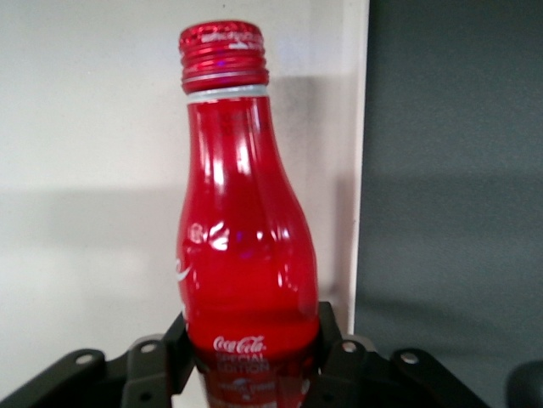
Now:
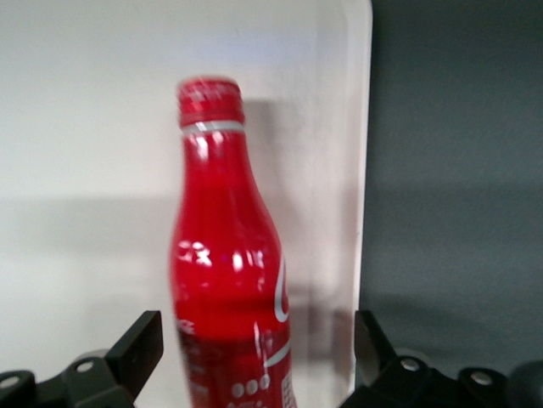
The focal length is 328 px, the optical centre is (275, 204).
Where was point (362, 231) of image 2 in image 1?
[359, 220]
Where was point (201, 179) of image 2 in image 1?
moved
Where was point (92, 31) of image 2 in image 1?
[64, 3]
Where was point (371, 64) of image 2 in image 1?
[368, 39]
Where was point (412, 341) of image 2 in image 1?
[411, 334]
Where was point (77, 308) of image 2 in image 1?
[56, 304]
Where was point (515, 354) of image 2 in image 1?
[518, 346]
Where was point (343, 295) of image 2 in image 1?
[339, 287]
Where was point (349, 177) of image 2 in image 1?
[345, 162]
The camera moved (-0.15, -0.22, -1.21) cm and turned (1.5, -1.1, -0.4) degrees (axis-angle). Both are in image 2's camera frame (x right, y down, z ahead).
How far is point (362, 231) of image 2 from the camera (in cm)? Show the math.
Match in image 1: (359, 220)
Lens distortion: small
Corrected for the turn = (359, 220) rotated by (-1.5, 1.1, 0.4) degrees = (366, 229)
Parallax in x = 366 − 362 = 4 px, too small to triangulate
Depth ≈ 18.3 cm
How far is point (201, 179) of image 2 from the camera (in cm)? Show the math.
Match in image 1: it moved, so can't triangulate
Depth ≈ 13.9 cm
